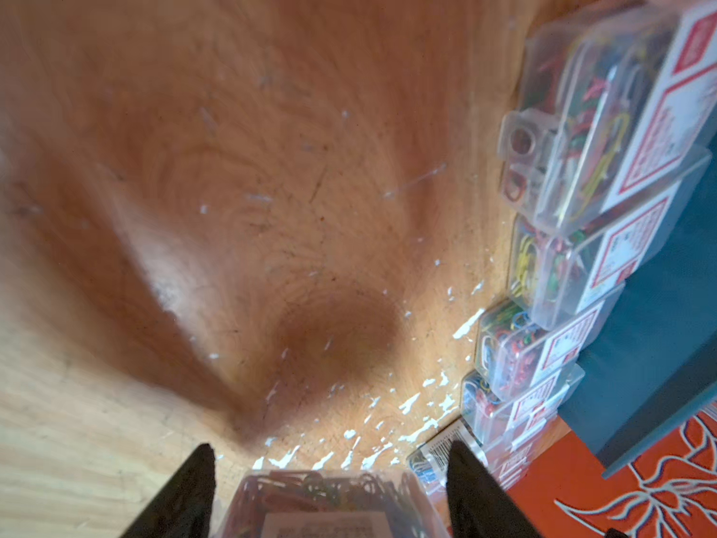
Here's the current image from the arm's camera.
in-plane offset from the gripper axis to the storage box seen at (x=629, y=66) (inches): right 2.6 / up 3.7
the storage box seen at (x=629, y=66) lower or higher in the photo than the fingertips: higher
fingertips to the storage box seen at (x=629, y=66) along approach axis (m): 0.020
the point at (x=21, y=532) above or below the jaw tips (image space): below
